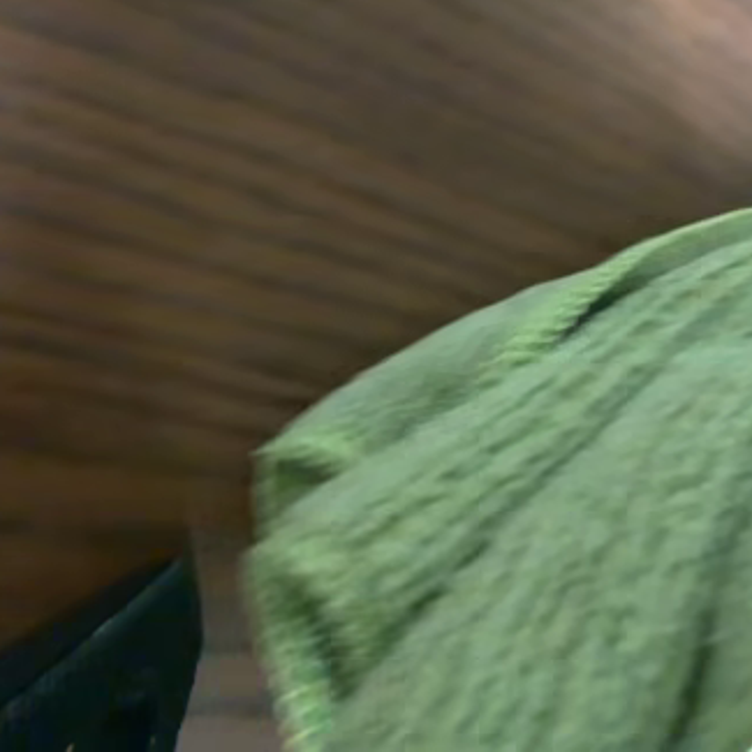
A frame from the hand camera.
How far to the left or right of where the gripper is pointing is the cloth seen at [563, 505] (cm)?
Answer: right by 1.0 cm
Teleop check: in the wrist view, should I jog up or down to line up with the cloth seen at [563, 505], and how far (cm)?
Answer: up by 1.5 cm
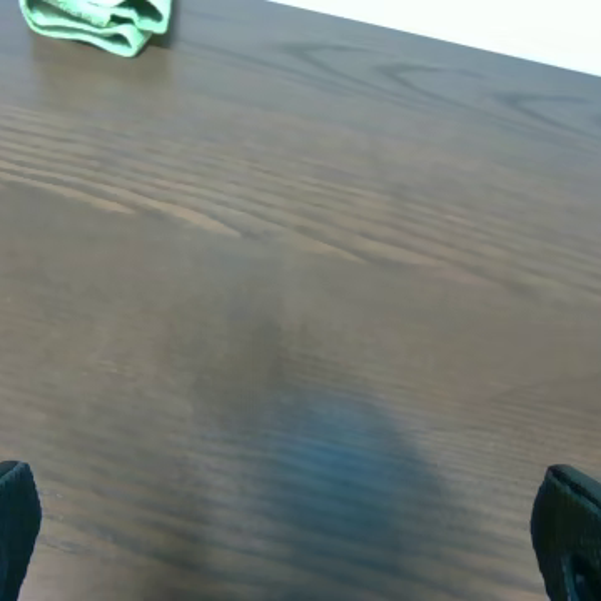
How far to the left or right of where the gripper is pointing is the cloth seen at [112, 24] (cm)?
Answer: left by 13.2 cm
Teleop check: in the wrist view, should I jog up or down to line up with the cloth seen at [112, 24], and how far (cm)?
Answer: up by 8.2 cm
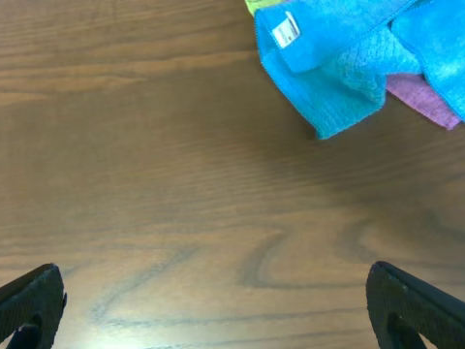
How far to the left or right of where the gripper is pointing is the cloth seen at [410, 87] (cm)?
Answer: right by 19.4 cm
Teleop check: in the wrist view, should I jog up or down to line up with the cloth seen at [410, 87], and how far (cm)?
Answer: up by 2.1 cm
